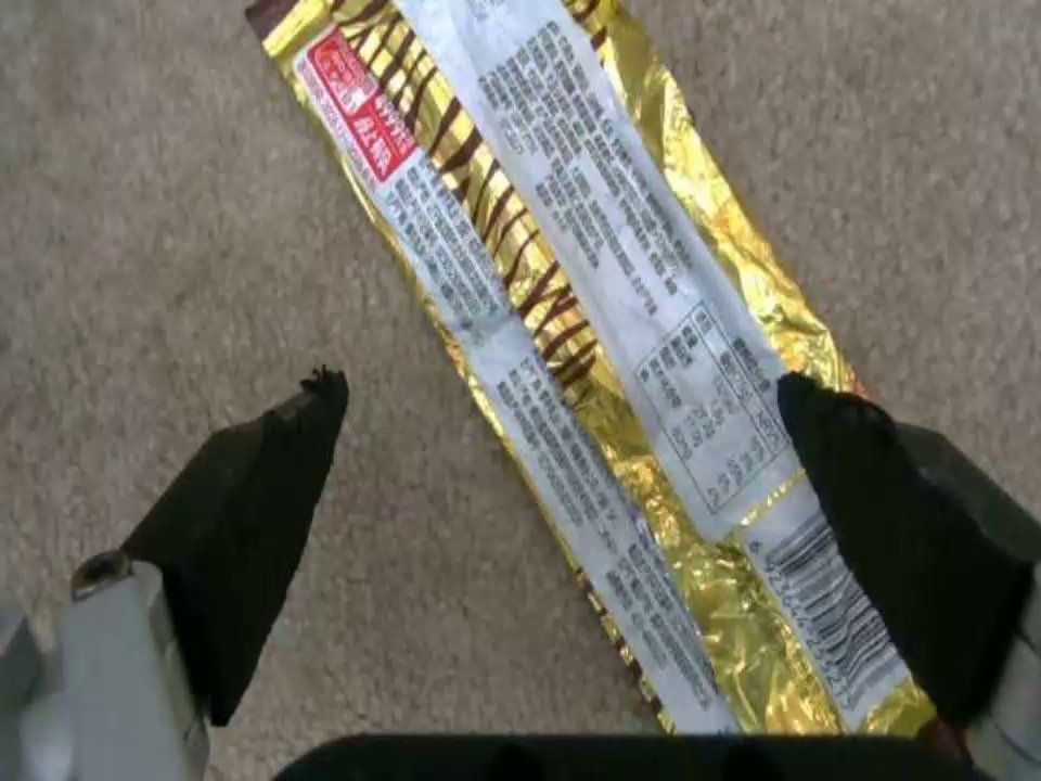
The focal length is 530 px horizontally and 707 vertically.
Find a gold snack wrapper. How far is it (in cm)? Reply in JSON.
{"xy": [624, 323], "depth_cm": 12.6}
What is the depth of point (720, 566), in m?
0.123
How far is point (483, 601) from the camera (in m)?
0.132
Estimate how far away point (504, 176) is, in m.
0.123
